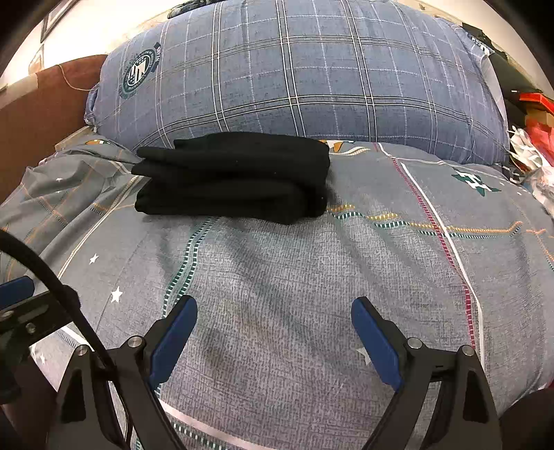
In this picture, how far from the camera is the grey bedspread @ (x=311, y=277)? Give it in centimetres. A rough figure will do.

It's roughly 15 cm from the lens.

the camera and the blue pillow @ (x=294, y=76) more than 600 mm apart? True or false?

false

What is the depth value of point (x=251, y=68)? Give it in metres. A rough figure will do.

About 0.34 m.

